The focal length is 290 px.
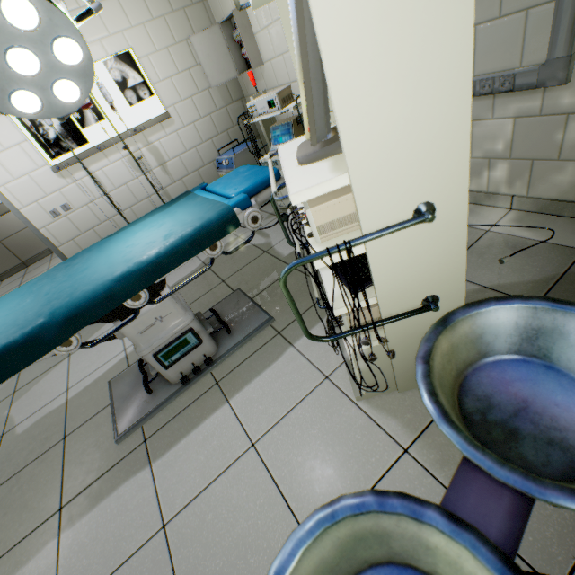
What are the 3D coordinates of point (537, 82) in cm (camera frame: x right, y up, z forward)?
(132, 108, 152)

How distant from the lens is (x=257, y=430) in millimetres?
1471

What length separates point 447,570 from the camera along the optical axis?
1.38 ft

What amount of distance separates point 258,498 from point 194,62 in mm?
4338

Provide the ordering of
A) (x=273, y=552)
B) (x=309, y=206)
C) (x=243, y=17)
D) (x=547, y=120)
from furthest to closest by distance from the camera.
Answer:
(x=243, y=17), (x=547, y=120), (x=273, y=552), (x=309, y=206)

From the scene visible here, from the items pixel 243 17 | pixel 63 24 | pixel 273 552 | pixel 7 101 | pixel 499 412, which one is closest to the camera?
pixel 499 412

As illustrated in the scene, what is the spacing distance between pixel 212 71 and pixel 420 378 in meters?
4.03

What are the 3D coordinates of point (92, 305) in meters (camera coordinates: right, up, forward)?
(-0.85, -0.08, 1.26)

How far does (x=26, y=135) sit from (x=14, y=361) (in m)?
2.85

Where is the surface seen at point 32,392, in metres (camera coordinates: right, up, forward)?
(-2.16, -0.89, 2.44)

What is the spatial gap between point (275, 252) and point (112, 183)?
2285 mm

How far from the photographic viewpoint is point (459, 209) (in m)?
0.76

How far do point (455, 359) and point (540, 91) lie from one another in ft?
6.02

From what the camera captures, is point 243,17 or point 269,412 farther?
point 243,17

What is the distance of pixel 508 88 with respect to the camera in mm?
1619

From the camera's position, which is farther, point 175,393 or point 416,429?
point 175,393

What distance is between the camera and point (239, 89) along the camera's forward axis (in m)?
3.81

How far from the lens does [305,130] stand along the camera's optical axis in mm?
701

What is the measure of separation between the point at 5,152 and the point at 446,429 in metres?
4.21

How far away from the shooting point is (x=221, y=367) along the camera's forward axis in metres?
1.89

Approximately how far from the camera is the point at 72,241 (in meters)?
3.43

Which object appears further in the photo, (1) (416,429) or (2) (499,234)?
(2) (499,234)

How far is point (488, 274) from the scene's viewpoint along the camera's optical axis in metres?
1.69
